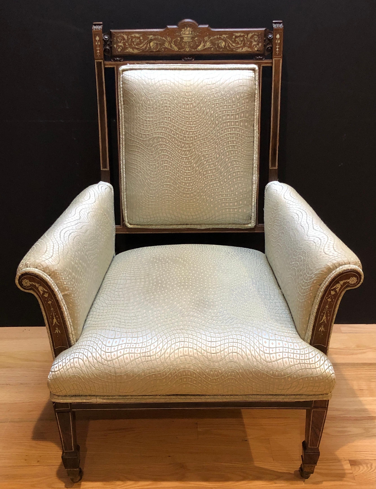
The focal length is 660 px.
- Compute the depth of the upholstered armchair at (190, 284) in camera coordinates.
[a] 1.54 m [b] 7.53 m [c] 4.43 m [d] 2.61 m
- [a]
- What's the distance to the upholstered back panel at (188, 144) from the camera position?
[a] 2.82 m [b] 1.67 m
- [b]
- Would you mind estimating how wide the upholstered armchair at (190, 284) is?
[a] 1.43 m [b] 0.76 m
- [b]
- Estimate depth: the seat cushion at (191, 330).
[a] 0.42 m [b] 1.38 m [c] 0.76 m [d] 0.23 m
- [b]
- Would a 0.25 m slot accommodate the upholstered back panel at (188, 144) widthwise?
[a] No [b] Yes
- [a]
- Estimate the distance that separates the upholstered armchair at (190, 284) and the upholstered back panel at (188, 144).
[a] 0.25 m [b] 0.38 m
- [b]
